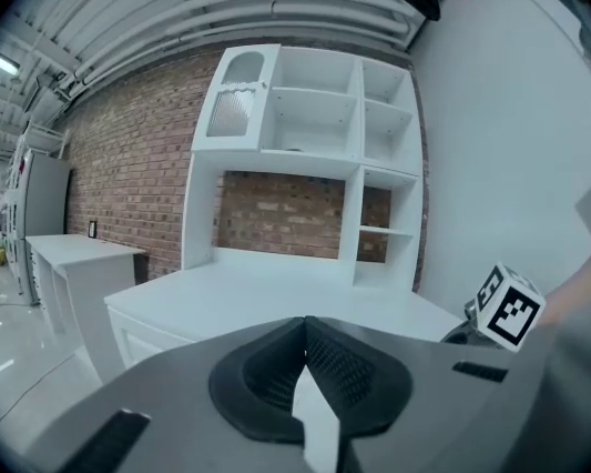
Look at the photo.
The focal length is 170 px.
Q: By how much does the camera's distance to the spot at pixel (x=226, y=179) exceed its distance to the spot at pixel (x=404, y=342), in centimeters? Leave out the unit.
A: 87.5
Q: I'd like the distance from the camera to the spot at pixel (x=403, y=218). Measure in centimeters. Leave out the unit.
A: 72.3
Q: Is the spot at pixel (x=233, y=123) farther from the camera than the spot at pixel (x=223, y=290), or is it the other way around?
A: spot at pixel (x=233, y=123)
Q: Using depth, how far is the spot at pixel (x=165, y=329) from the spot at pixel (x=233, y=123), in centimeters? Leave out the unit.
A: 74.9
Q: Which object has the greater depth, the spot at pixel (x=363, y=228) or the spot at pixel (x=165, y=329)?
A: spot at pixel (x=363, y=228)
